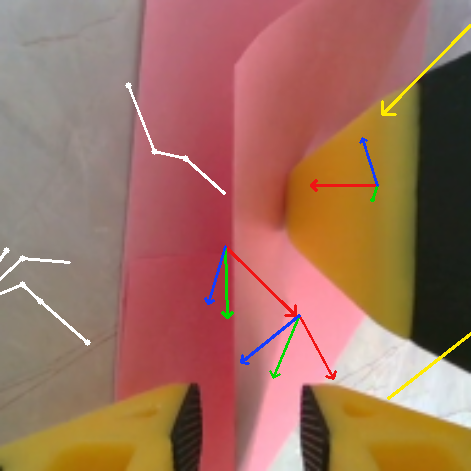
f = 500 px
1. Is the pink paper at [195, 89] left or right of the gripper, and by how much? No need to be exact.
11 mm to the left
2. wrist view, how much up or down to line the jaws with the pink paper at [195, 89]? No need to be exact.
52 mm up
